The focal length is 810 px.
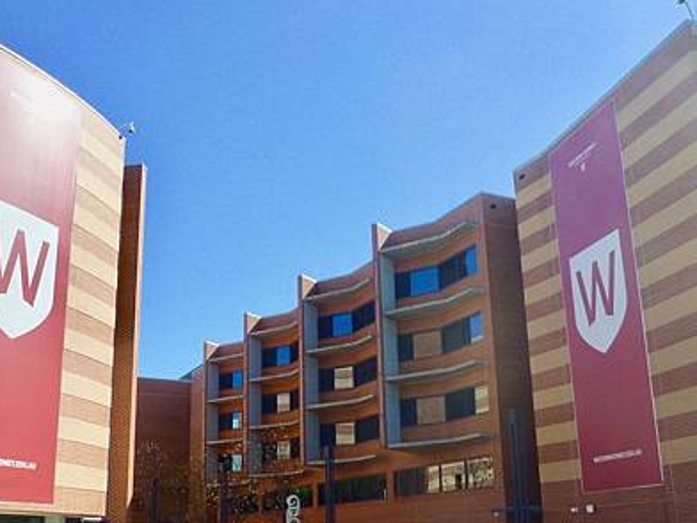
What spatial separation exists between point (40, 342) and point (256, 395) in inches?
1402

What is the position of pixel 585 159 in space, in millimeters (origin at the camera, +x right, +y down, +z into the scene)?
(9497, -4070, 33855)

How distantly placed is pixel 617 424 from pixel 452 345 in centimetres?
1572

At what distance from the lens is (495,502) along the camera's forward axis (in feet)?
130

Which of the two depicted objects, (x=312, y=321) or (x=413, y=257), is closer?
(x=413, y=257)

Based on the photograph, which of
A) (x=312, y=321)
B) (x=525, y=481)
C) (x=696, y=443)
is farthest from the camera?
(x=312, y=321)

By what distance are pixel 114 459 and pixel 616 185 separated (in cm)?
2376

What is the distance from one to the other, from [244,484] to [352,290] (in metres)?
15.8

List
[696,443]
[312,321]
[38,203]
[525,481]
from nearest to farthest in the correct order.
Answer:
[696,443] → [38,203] → [525,481] → [312,321]

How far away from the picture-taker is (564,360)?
33638 mm

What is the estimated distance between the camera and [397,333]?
4838cm

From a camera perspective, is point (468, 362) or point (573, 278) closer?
point (573, 278)

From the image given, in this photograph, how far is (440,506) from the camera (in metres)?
43.5

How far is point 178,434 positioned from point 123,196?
1618 inches

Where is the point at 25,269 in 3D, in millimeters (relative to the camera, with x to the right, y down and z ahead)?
(-12368, 290, 30275)

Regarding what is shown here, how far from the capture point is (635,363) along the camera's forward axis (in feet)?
97.1

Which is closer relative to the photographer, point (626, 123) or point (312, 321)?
point (626, 123)

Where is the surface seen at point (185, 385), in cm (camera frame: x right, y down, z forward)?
(-1577, 1198, 7720)

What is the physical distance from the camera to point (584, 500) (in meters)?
31.7

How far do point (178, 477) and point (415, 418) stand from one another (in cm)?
2513

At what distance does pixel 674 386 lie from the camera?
90.9 ft

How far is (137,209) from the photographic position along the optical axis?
127ft

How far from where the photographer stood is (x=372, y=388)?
2055 inches
